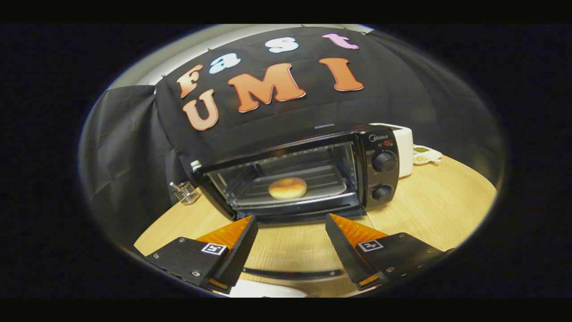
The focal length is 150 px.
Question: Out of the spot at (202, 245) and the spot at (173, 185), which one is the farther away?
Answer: My answer is the spot at (173, 185).

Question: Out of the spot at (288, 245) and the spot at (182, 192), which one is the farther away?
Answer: My answer is the spot at (182, 192).

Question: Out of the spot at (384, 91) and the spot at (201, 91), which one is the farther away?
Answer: My answer is the spot at (201, 91).

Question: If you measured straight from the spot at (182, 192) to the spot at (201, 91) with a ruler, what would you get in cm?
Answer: About 76.5 cm apart.

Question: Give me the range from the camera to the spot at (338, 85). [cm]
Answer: About 65.4 cm from the camera.

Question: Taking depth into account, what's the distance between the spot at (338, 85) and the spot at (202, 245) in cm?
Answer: Estimated: 88.3 cm.

